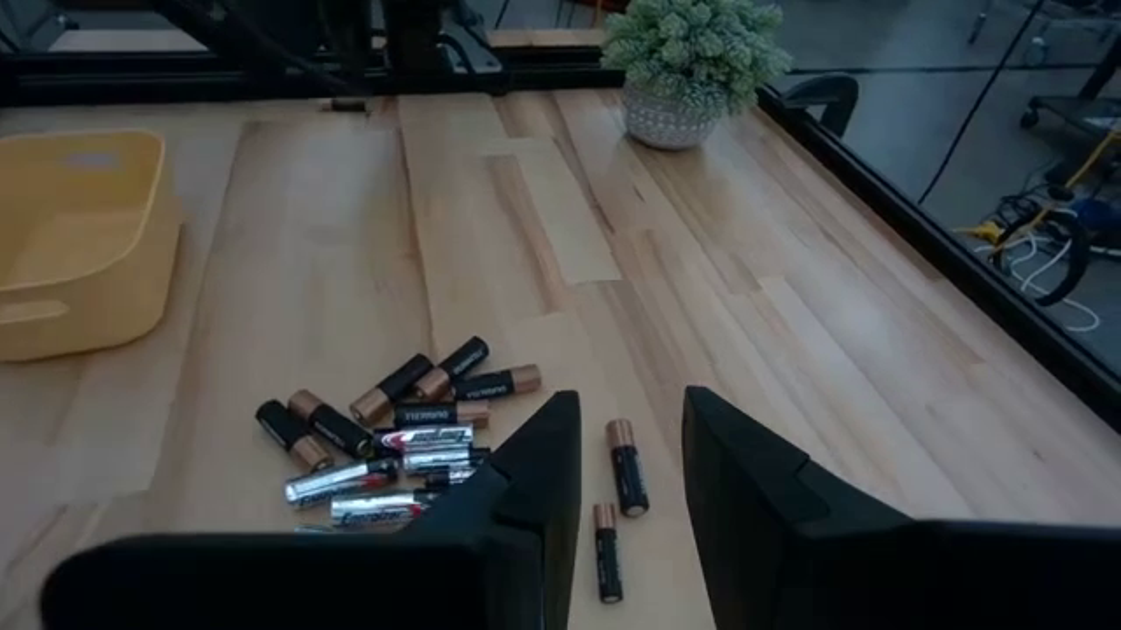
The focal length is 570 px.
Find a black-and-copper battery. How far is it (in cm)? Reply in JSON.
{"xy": [391, 391], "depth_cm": 30.4}
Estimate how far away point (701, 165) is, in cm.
52.5
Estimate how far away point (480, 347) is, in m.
0.329
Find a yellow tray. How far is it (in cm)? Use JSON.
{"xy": [91, 217], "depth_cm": 38.6}
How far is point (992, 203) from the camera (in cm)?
216.6
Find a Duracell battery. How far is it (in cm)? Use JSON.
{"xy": [289, 431], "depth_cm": 27.8}
